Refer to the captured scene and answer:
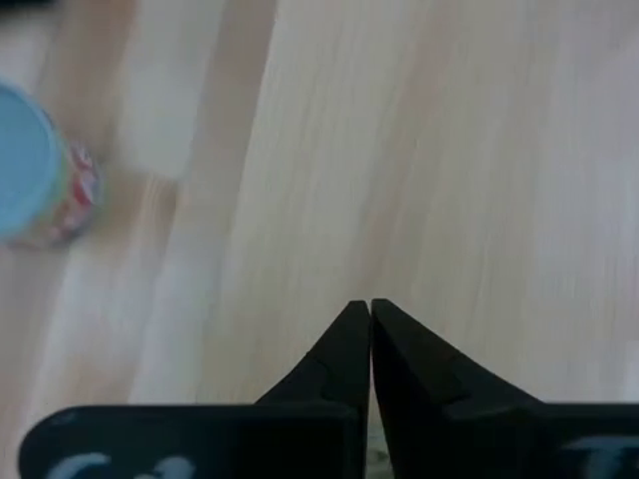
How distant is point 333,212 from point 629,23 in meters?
0.190

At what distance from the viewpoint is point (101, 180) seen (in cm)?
21.9

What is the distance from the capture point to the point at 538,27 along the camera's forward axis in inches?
8.43

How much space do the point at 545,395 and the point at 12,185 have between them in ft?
0.802

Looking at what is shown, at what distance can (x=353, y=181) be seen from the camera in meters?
0.192

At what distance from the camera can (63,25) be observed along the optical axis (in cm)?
22.7

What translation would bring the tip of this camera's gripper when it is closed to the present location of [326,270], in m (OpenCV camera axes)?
(-0.009, -0.007, 0.077)

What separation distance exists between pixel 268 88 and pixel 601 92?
168mm

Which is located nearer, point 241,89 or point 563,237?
point 563,237

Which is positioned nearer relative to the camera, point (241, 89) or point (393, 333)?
point (393, 333)

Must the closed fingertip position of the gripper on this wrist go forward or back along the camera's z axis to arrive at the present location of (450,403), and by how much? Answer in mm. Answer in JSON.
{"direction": "back", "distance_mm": 51}

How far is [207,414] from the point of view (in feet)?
0.115

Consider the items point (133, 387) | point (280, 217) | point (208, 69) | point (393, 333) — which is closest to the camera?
point (393, 333)

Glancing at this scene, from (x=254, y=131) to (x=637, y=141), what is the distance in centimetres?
19.2

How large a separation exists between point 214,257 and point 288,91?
3.60 inches

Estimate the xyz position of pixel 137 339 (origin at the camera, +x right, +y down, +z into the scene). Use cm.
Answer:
(-9.1, 5.0, 21.6)

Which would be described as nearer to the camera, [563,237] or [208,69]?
[563,237]

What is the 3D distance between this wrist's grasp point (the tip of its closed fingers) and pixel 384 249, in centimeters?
8.5

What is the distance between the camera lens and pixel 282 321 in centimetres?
18.1

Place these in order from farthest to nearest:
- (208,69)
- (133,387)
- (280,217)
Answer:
(208,69) > (133,387) > (280,217)

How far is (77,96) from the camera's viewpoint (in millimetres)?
224

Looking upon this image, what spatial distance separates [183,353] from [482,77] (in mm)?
201

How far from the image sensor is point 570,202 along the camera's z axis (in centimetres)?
20.6

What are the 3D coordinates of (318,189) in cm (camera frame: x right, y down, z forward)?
(0.0, -2.2, 19.0)

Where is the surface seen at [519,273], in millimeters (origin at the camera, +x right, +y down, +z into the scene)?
(94, 16, 199)

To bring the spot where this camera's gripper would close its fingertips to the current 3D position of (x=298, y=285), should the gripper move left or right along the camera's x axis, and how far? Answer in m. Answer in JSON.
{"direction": "left", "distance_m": 0.021}

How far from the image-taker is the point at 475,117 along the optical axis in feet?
0.670
